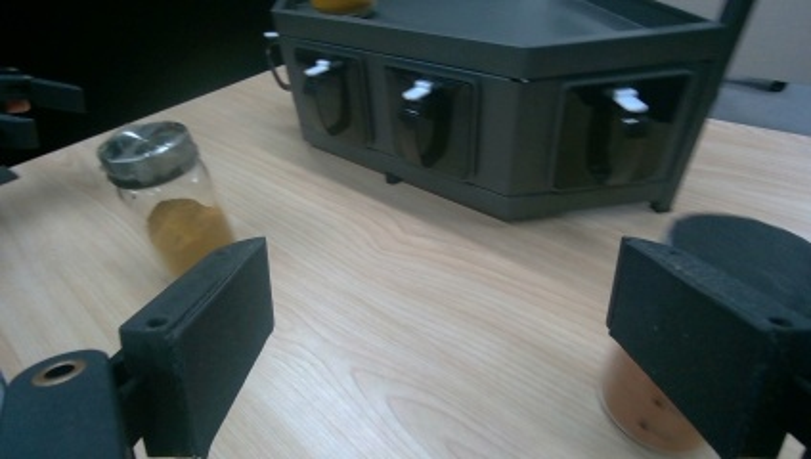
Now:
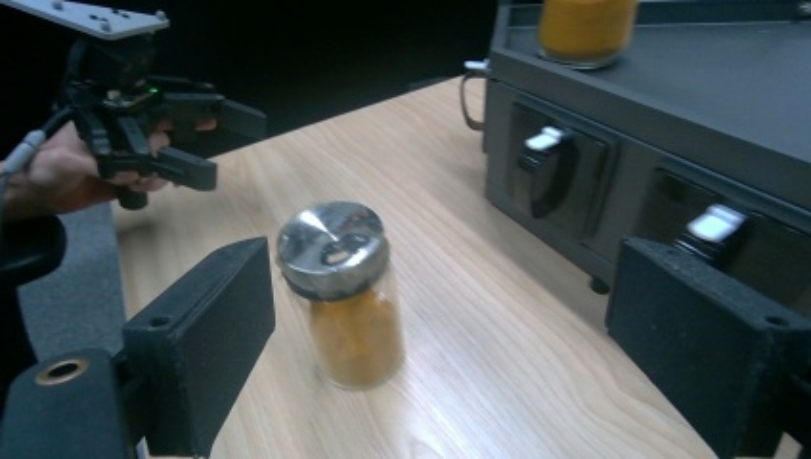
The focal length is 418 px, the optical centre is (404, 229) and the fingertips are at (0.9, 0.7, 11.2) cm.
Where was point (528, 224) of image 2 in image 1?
[336, 150]
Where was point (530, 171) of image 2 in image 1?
[312, 94]
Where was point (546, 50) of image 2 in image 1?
[317, 10]
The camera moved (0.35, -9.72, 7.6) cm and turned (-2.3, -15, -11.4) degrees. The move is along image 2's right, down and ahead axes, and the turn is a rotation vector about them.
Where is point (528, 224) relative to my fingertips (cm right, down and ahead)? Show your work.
Same point in image 1: (336, 150)
Lens distortion: small
Corrected for the turn = (336, 150) rotated by (2.3, 15, 11.4) degrees = (464, 132)
Parallax in y = 132 - 224 = -92 px
Pixels from centre = 132 - 229 = -97 px
Depth = (focal length × move down - pixels from centre × move ahead) / parallax = (418 × (-9.72) - (-97) × 7.6) / (-92) = (-4062.96 - (-737.2)) / (-92) = -3325.76 / (-92) = 36.1 cm
Right of the camera = (x - centre x) × depth / focal length = (528 - 404) × 36.1 / 418 = 10.7 cm
Down from the camera = (y - centre y) × depth / focal length = (224 - 229) × 36.1 / 418 = -0.4 cm
Offset = (right, down, depth) - fingertips = (10.7, -0.4, 36.1) - (0.9, 0.7, 11.2) = (9.8, -1.1, 24.9) cm
Would closing now pinch that exact spot? no
